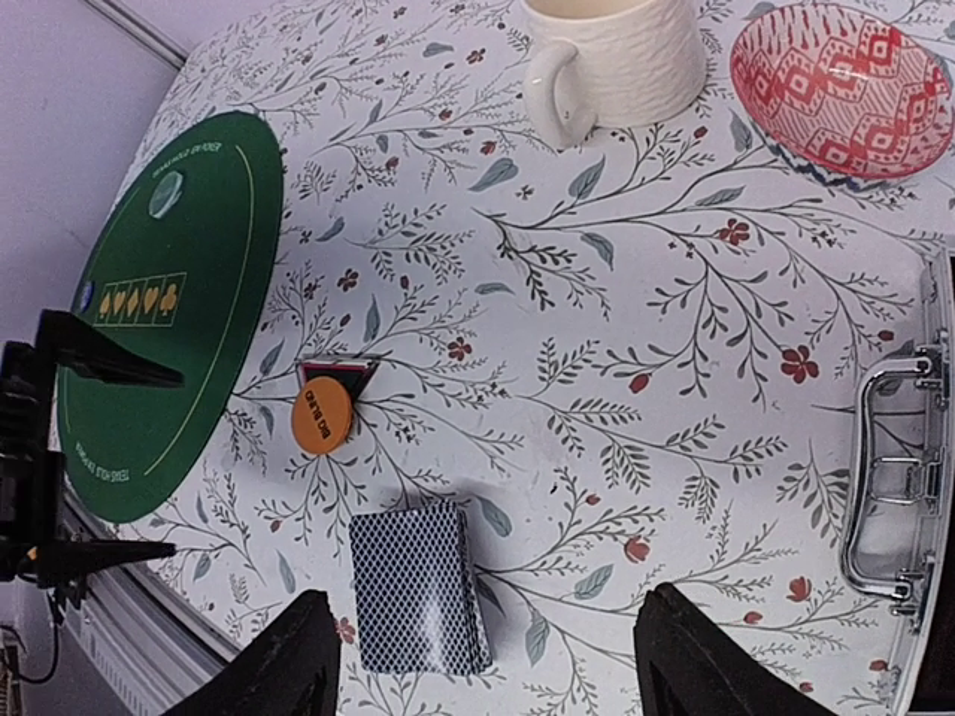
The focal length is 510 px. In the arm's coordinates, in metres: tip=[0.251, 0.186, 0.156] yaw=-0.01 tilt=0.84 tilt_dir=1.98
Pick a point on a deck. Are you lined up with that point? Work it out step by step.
Deck: at (417, 588)
Spot straight below the gripper: (617, 551)
Gap right in the image ≈ -0.092 m
Gap up in the image ≈ -0.016 m
Image right, in the arm's axes = (cos(yaw), sin(yaw)) = (cos(-0.01), sin(-0.01)) = (1.000, -0.010)
Image up, in the arm's axes = (-sin(yaw), cos(yaw)) = (0.010, 1.000)
Move = gap right * image right + gap up * image up = -0.092 * (1.000, -0.010) + (-0.016) * (0.010, 1.000) = (-0.092, -0.015) m
Target = tip + move = (0.251, 0.186) + (-0.092, -0.015) = (0.159, 0.171) m
Distance to move = sqrt((-0.092)^2 + (-0.015)^2) = 0.093 m
Lined up (within 0.02 m)? 0.093 >= 0.02, so no
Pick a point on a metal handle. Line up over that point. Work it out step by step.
Metal handle: at (894, 478)
Spot straight below the gripper: (617, 551)
Gap right in the image ≈ 0.136 m
Gap up in the image ≈ 0.016 m
Image right, in the arm's axes = (cos(yaw), sin(yaw)) = (cos(-0.01), sin(-0.01)) = (1.000, -0.010)
Image up, in the arm's axes = (-sin(yaw), cos(yaw)) = (0.010, 1.000)
Move = gap right * image right + gap up * image up = 0.136 * (1.000, -0.010) + 0.016 * (0.010, 1.000) = (0.136, 0.015) m
Target = tip + move = (0.251, 0.186) + (0.136, 0.015) = (0.387, 0.201) m
Distance to move = sqrt(0.136^2 + 0.015^2) = 0.137 m
Lined up before moving (within 0.02 m)? 0.137 >= 0.02, so no
